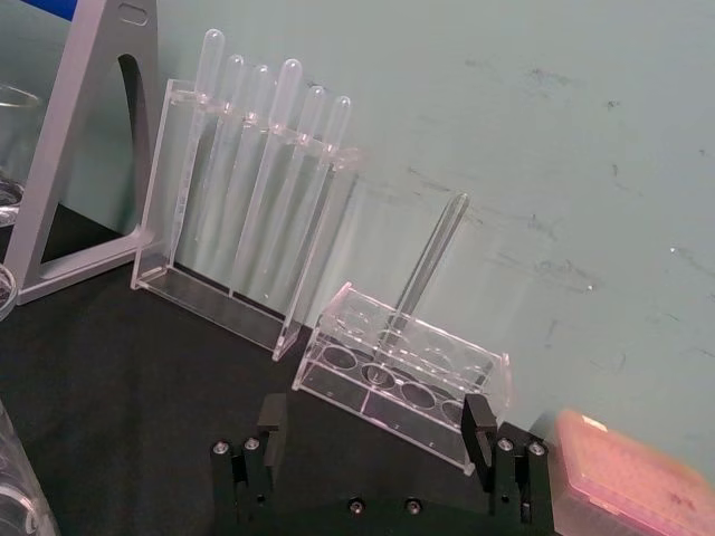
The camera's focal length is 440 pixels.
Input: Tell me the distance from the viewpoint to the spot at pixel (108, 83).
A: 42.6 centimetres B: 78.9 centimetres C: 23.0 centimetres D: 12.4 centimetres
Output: A
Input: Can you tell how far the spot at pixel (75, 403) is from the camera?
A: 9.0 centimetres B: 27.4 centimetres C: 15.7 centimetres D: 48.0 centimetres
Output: B
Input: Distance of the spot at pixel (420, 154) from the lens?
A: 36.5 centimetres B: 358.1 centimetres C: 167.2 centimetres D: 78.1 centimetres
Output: A
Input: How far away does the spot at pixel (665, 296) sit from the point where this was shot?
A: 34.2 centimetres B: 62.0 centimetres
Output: A
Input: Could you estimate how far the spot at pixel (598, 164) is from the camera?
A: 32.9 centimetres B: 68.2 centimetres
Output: A
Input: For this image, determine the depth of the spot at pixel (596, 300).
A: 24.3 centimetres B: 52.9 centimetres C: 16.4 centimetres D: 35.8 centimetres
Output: D
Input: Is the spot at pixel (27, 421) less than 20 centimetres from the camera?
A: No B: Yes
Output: A
